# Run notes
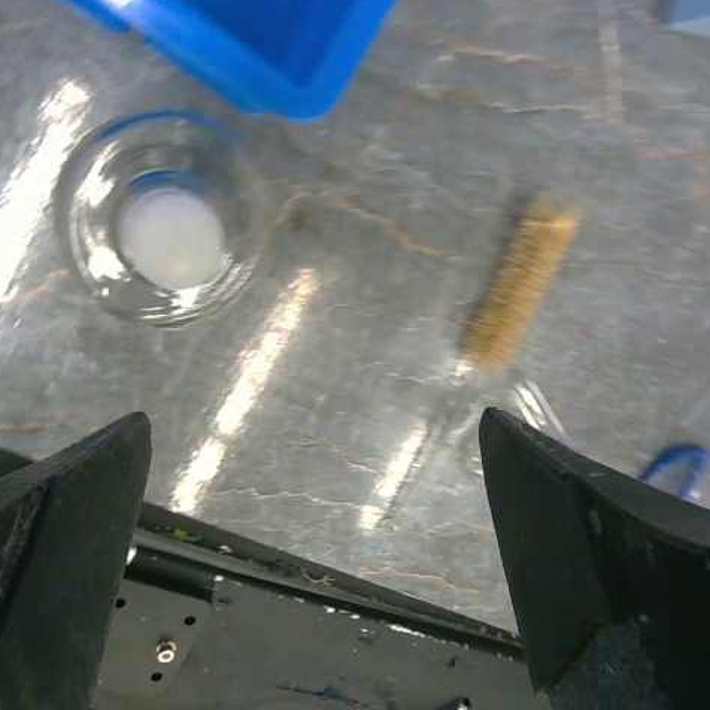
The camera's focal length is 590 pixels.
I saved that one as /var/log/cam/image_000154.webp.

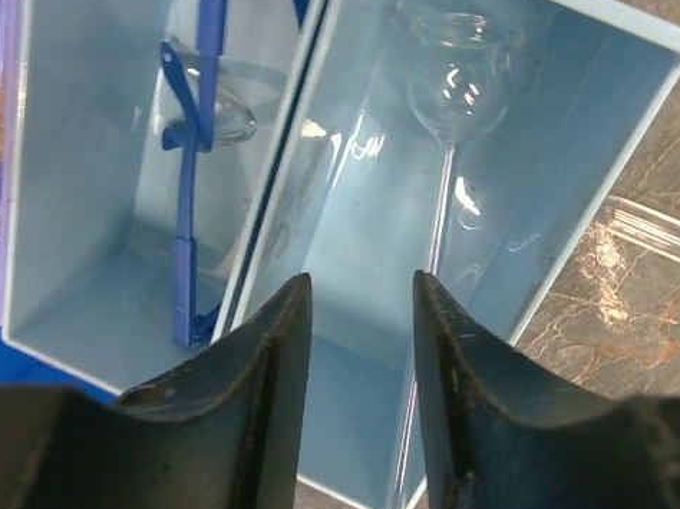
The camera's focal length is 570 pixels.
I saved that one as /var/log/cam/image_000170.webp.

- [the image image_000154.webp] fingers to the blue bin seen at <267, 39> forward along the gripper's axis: 17 cm
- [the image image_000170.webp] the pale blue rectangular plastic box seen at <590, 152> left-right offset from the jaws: 6 cm right
